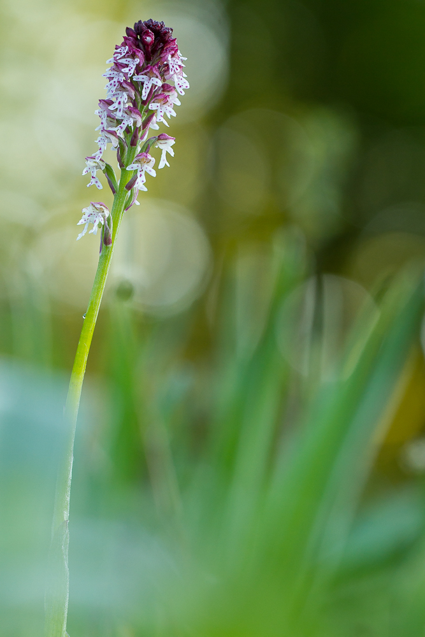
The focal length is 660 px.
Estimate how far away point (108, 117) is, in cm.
15.2
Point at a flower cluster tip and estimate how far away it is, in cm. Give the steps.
Pixel: (136, 111)
Opposite edges: (104, 234), (161, 23)
Apparent size = √((161 - 104)² + (234 - 23)²) = 219 px
Real size ≈ 5.0 cm
Depth = focal length · real size / apparent size = 660 · 5.0 / 219 = 15.1 cm
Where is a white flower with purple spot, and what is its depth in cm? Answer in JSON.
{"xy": [142, 169], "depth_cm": 15.2}
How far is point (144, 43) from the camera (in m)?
0.150
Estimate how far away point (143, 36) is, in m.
0.148
